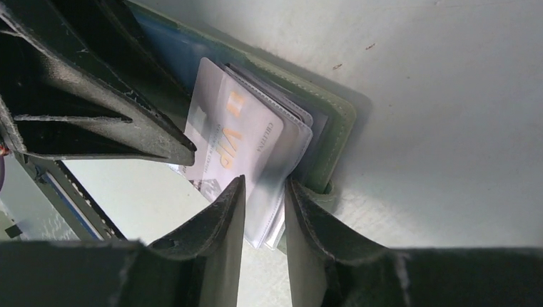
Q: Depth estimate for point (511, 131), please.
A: It's roughly 3.9 in from the lens.
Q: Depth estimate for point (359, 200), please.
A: It's roughly 5.6 in from the lens.
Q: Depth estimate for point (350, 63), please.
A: It's roughly 4.7 in from the lens.
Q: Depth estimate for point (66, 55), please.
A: It's roughly 4.7 in from the lens.
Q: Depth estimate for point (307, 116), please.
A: It's roughly 5.2 in from the lens.
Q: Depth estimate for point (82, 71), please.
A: It's roughly 4.9 in from the lens.
